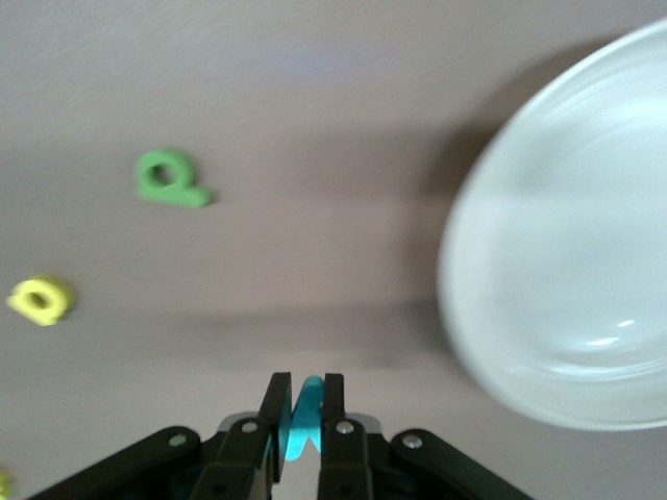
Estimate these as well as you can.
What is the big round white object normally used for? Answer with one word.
Food

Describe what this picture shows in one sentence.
A black gripper holds a small turquoise piece above a pale surface with a white dish on the right and small green and yellow letter-shaped pieces on the left.

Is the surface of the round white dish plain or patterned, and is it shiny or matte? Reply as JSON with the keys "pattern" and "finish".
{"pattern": "plain", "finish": "shiny"}

Which is nearest the camera out of the spot at pixel (172, 38) and the beige plate located at (563, 260)?
The spot at pixel (172, 38)

